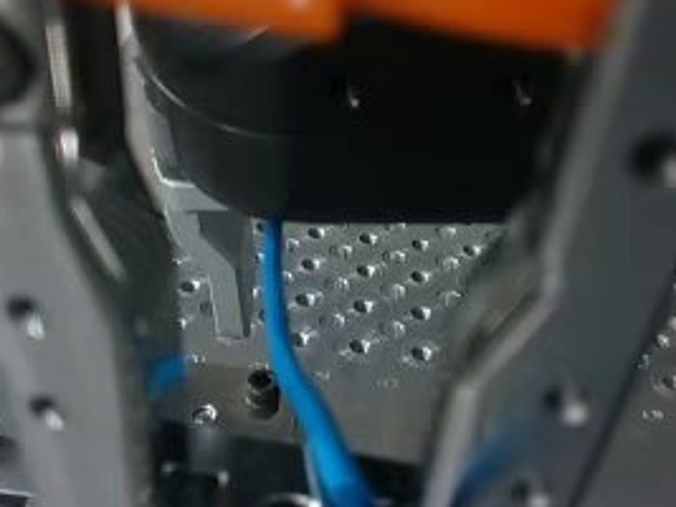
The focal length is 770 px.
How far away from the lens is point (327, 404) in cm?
22.7

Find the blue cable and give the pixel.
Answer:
[279,335]

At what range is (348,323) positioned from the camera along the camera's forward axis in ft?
0.843

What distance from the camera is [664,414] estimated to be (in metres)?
0.236

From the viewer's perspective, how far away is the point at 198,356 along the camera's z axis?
0.239 metres

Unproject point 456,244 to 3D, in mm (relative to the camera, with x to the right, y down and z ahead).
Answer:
(46, -3, 298)

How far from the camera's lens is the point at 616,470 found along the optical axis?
0.217 m

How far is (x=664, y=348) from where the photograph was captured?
0.261 m

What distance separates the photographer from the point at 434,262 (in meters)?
0.288

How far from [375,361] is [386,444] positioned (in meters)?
0.033

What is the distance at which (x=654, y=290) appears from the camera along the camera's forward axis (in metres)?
0.073

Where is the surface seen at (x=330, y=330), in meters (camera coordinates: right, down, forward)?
(-0.003, 0.026, 0.253)
